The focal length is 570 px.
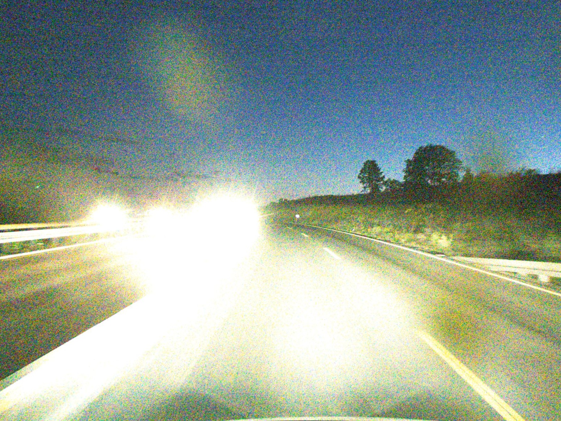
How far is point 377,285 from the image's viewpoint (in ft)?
40.9

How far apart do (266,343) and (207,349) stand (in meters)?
0.75

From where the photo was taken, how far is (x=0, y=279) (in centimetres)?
1278

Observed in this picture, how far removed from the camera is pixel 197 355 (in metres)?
6.22

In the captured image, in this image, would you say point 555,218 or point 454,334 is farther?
point 555,218

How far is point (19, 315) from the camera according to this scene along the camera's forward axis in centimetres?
834

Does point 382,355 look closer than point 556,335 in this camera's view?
Yes

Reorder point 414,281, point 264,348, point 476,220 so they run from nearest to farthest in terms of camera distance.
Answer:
point 264,348, point 414,281, point 476,220

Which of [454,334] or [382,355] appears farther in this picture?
[454,334]

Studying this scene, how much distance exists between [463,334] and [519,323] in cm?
135

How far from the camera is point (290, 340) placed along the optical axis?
22.6ft

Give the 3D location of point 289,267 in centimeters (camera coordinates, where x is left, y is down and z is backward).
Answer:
(-27, 158, -1645)

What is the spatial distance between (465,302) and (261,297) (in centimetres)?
372

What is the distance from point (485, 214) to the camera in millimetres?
39925

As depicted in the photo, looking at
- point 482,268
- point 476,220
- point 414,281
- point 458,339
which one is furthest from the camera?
point 476,220

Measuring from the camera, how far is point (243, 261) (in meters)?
18.4

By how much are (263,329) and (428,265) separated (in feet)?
36.9

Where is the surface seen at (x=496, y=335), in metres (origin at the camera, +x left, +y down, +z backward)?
(-2.82, 1.56, -7.28)

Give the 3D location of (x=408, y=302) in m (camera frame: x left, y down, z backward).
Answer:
(-2.29, 1.56, -10.04)

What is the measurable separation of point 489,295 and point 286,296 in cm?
409

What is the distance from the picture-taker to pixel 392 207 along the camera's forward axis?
7205cm

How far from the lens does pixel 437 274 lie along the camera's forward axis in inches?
596

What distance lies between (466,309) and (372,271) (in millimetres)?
6299
